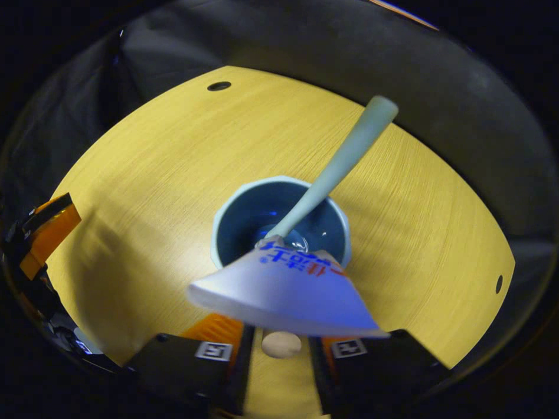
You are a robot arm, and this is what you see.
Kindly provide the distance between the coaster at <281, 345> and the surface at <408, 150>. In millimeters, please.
That's roughly 379 millimeters.
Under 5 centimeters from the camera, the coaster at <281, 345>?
No.
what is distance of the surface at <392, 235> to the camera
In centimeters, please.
Close to 21.6 centimeters.
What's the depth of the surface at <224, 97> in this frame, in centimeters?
Its depth is about 31.5 centimeters.
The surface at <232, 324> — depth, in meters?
Estimated at 0.078 meters.
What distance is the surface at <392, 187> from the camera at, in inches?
It's about 9.6 inches away.
